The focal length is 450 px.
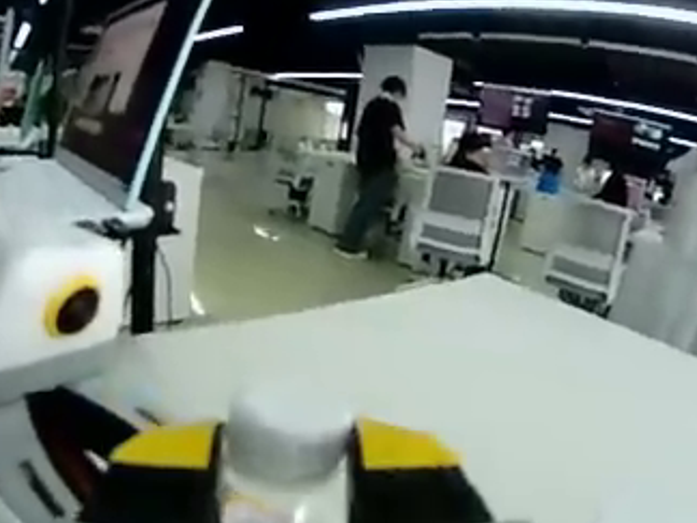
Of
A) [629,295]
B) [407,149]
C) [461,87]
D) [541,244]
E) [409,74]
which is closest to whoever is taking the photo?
[629,295]

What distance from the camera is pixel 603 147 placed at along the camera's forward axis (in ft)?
8.946

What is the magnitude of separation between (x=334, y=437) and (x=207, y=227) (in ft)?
12.588

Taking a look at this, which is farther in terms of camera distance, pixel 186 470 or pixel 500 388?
pixel 500 388

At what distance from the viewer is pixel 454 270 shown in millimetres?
3137

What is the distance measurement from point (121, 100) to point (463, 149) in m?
2.645

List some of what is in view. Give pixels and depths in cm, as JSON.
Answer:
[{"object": "cap", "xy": [289, 435], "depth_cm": 10.9}, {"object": "monitor", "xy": [134, 82], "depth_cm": 40.0}]

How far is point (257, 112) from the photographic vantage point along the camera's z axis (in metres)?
5.474

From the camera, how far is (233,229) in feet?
12.568

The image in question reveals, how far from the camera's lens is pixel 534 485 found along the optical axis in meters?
0.333

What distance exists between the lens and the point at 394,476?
0.087 m

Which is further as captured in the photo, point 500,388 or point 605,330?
point 605,330

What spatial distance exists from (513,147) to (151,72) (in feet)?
10.994

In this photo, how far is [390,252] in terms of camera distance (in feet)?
12.682

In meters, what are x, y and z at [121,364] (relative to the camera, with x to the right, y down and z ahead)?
(-0.217, 0.105, 0.392)

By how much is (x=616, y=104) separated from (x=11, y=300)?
6.206 meters

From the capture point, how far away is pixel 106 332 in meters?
0.164

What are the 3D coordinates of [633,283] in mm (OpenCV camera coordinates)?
(755, 70, 1018)
